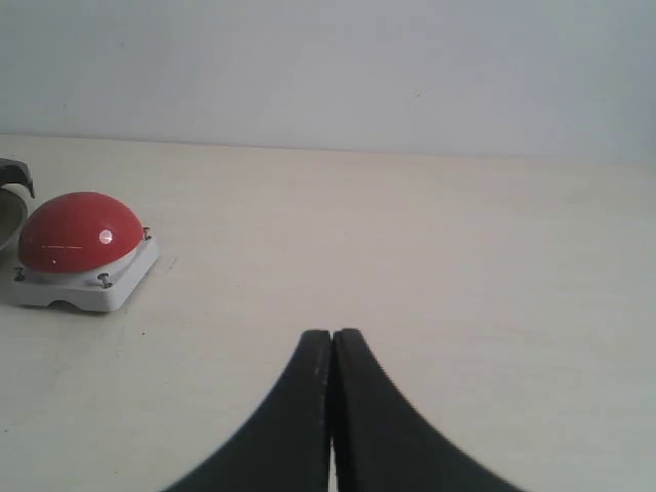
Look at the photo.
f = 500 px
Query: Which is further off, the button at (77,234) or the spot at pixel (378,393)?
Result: The button at (77,234).
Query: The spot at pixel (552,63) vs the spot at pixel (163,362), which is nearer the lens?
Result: The spot at pixel (163,362).
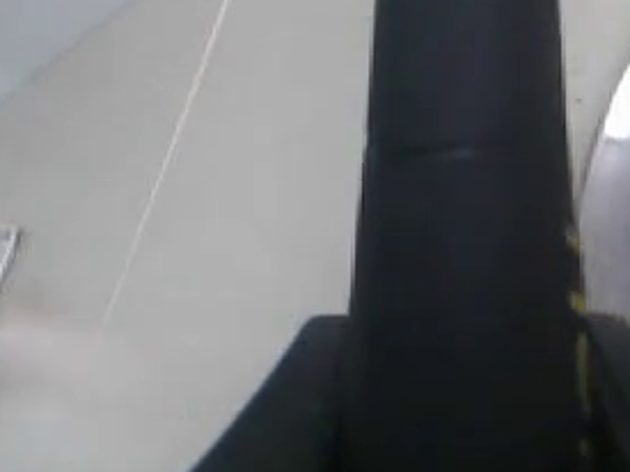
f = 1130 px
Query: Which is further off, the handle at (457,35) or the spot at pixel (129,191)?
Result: The spot at pixel (129,191).
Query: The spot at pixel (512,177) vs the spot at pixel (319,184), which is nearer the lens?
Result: The spot at pixel (512,177).
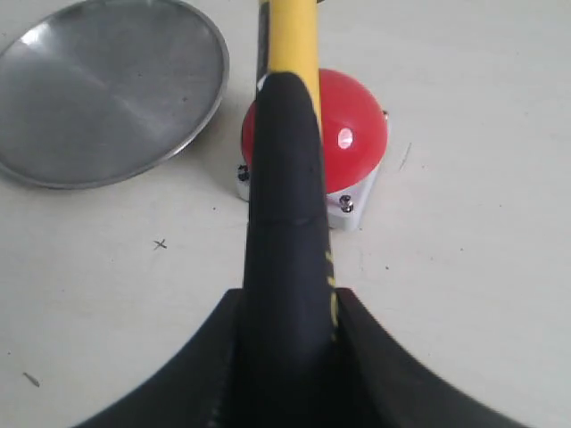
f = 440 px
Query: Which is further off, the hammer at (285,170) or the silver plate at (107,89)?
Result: The silver plate.
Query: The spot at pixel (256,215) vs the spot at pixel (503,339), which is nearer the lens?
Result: The spot at pixel (256,215).
